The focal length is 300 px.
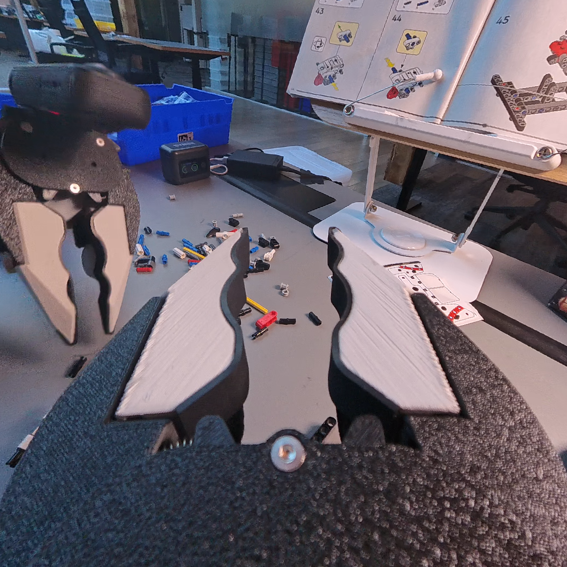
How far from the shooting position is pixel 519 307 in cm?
33.9

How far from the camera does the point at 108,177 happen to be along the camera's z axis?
23.0cm

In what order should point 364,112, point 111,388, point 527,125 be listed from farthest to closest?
point 364,112 → point 527,125 → point 111,388

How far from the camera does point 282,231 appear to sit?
0.424 metres

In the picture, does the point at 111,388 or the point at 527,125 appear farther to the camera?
the point at 527,125

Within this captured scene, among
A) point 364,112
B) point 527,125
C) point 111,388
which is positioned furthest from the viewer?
point 364,112

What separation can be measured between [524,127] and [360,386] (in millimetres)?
316

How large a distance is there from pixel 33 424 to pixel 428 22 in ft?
1.584

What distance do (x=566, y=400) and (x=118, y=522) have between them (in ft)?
1.109

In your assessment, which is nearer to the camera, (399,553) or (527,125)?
(399,553)

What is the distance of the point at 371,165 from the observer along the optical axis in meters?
0.391

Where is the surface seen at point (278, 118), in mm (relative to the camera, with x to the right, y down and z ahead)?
(-74, -2458, 4206)

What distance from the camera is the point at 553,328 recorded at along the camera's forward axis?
0.318m

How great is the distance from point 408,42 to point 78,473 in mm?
409

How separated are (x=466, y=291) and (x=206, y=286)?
348 millimetres

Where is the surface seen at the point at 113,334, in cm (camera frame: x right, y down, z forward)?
(-14.8, 4.1, 27.0)

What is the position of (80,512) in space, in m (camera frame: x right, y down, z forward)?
(-0.030, 0.034, 0.049)

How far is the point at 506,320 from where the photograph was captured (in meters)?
0.321

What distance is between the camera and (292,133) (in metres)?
3.572

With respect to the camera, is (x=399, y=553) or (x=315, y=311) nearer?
(x=399, y=553)

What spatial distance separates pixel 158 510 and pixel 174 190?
0.517 metres

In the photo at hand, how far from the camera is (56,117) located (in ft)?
0.664

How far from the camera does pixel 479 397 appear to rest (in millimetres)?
66
